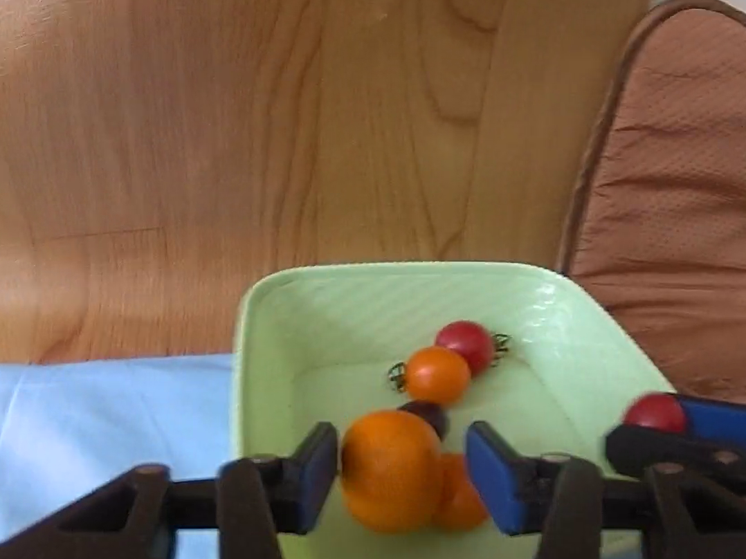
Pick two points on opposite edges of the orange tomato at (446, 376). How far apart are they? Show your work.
Actual size ≈ 3.1 cm
Opposite edges: (405, 368), (469, 382)
Apparent size = √((469 − 405)² + (382 − 368)²) = 66 px
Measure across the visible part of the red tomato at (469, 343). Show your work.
Actual size ≈ 3.0 cm
Opposite edges: (446, 325), (492, 362)
Apparent size = √((492 − 446)² + (362 − 325)²) = 59 px
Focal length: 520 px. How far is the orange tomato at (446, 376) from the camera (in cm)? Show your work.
Depth = focal length × actual size ÷ apparent size = 520 × 3.1 ÷ 66 = 24.4 cm
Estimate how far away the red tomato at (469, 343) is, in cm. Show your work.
Depth = focal length × actual size ÷ apparent size = 520 × 3.0 ÷ 59 = 26.4 cm
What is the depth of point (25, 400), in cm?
20.8
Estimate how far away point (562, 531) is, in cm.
7.3
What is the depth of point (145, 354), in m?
0.26
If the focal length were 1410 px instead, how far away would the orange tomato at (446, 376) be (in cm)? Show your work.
Depth = focal length × actual size ÷ apparent size = 1410 × 3.1 ÷ 66 = 66.2 cm
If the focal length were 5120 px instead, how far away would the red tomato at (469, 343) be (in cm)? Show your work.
Depth = focal length × actual size ÷ apparent size = 5120 × 3.0 ÷ 59 = 260.3 cm
